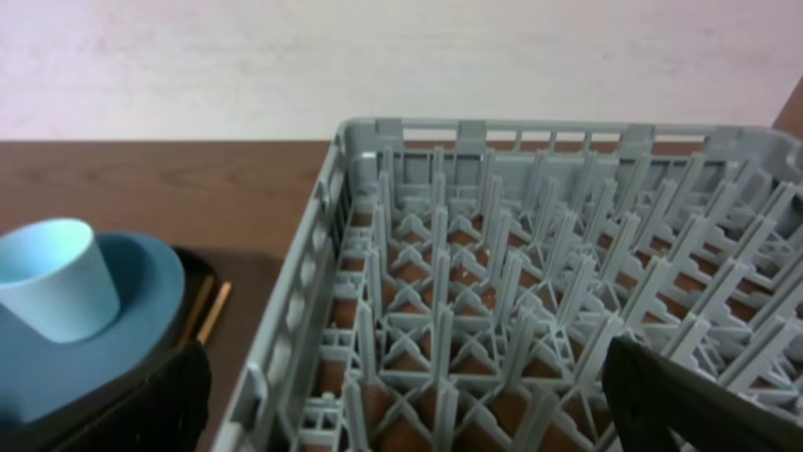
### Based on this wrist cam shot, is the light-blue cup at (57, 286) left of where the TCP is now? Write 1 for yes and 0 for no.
1

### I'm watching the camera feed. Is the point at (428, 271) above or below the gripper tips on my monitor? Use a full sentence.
The point at (428, 271) appears above the gripper tips in the frame.

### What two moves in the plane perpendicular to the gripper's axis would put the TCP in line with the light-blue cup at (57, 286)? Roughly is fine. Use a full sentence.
The in-plane displacement from the gripper axis to the light-blue cup at (57, 286) amounts to 10 inches left and 4 inches down.

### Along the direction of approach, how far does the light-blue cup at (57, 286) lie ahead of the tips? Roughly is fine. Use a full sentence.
The approach-axis offset between the TCP and the light-blue cup at (57, 286) is 7 inches.

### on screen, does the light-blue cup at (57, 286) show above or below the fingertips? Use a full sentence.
In the picture, the light-blue cup at (57, 286) is above the fingertips.

